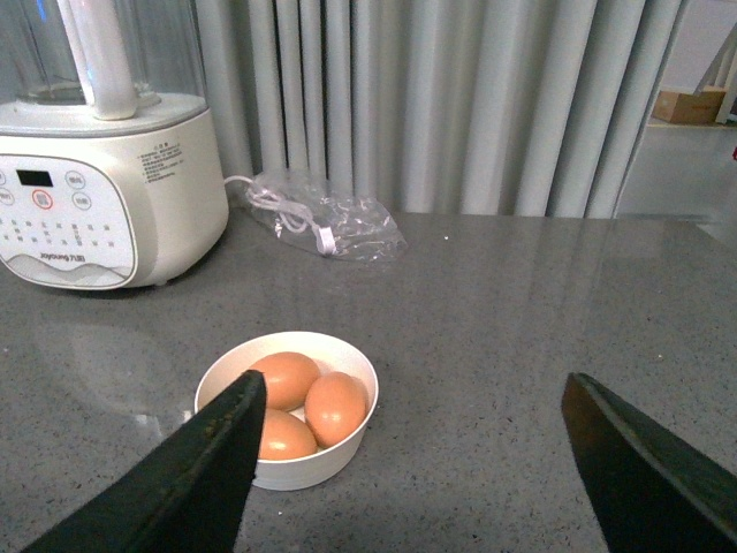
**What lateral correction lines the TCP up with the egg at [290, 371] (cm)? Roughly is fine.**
left 6 centimeters

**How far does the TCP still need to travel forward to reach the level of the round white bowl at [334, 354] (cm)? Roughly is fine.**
~20 centimeters

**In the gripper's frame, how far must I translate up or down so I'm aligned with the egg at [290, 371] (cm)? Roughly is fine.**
down 15 centimeters

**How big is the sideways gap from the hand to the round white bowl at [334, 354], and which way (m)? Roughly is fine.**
left 0.03 meters

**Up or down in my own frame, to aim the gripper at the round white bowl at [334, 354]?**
down

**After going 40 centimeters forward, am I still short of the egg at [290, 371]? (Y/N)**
N

